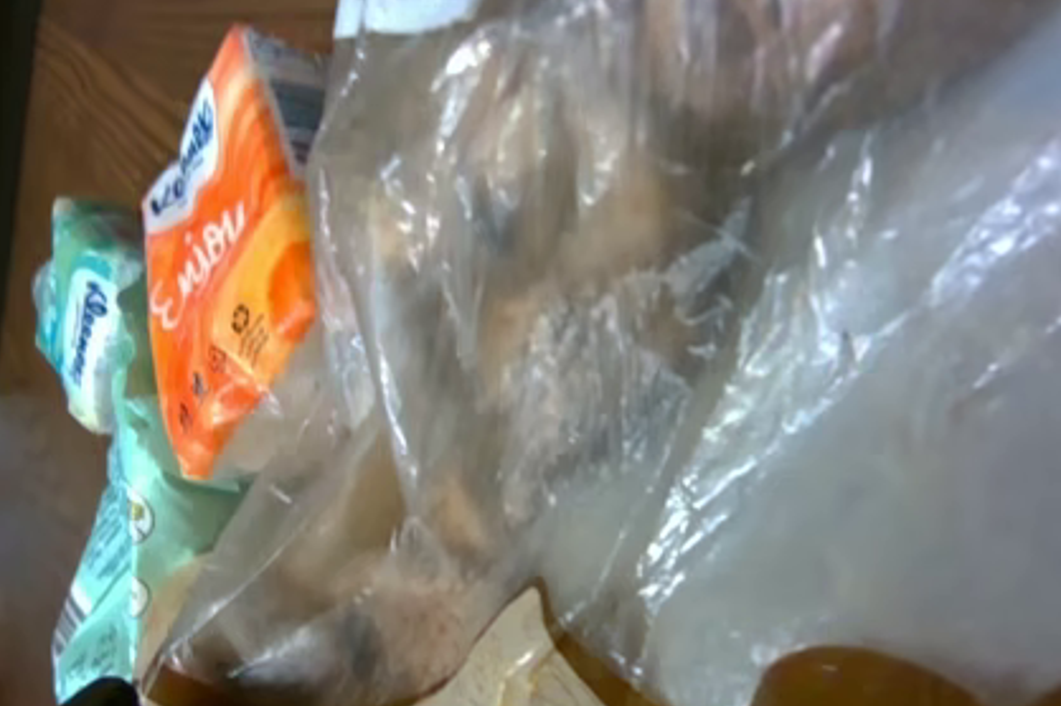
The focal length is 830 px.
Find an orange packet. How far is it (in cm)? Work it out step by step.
Pixel: (227, 219)
Opposite edges: (219, 456), (239, 25)
Span in pixels = √((239 - 219)² + (456 - 25)²) = 431 px
True span ≈ 7.8 cm
Distance = focal length · true span / span in pixels = 830 · 7.8 / 431 = 15.0 cm
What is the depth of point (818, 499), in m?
0.086
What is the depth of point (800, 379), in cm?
8.7
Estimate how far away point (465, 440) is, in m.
0.115
